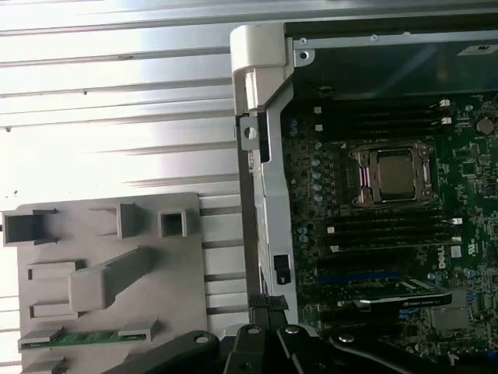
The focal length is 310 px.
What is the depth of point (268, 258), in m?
0.21
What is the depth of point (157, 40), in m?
0.38
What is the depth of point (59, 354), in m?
0.35
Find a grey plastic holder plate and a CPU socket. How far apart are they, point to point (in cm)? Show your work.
Grey plastic holder plate: pixel (168, 295), depth ≈ 36.2 cm
CPU socket: pixel (394, 171), depth ≈ 35.4 cm
Offset in the image plane ≈ 30.1 cm
Depth offset = 36.2 - 35.4 = 0.8 cm
Distance = √(offset in the image plane² + depth offset²) = √(30.1² + 0.8²) = 30.1 cm
